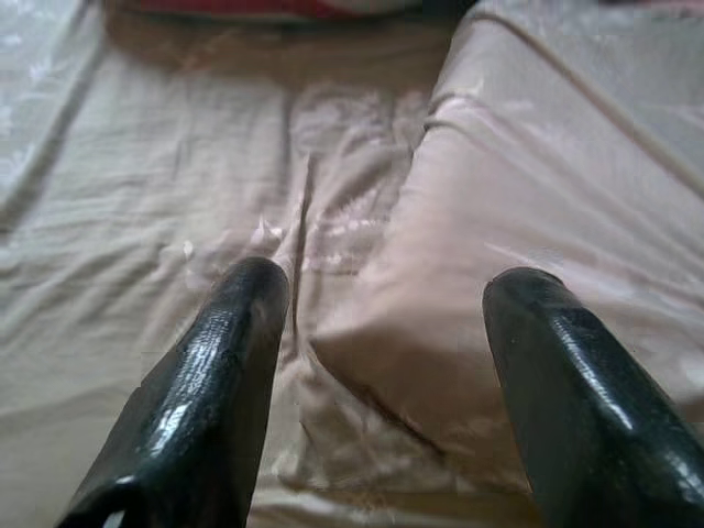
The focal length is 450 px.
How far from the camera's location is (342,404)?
34.6cm

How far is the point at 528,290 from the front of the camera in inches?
3.49

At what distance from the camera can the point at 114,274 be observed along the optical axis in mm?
426

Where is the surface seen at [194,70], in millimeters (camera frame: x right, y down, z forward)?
(-220, -264, 602)

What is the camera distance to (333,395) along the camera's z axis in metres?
0.348

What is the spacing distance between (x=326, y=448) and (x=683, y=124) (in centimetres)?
43.6

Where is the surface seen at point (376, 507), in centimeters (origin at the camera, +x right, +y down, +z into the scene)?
(1.7, 18.7, 33.7)

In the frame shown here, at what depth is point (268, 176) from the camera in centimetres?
50.6

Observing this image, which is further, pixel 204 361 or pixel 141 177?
pixel 141 177

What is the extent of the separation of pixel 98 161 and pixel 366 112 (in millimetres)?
328

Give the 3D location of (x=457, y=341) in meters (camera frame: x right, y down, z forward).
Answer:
(0.070, 0.054, 0.303)

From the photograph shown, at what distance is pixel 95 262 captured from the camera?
0.432m

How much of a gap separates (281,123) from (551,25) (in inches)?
13.58

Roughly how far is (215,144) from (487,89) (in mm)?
317

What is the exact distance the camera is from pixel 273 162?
52.0 cm

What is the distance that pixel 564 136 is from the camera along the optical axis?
1.347ft

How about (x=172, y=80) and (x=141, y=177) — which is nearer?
(x=141, y=177)

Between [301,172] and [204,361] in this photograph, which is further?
[301,172]

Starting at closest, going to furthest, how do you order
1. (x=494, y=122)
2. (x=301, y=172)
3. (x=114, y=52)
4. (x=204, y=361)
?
(x=204, y=361) < (x=494, y=122) < (x=301, y=172) < (x=114, y=52)

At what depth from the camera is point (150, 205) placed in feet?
1.559

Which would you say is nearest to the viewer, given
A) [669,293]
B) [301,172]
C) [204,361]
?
[204,361]

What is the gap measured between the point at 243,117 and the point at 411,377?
403 mm

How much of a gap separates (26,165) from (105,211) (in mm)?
119
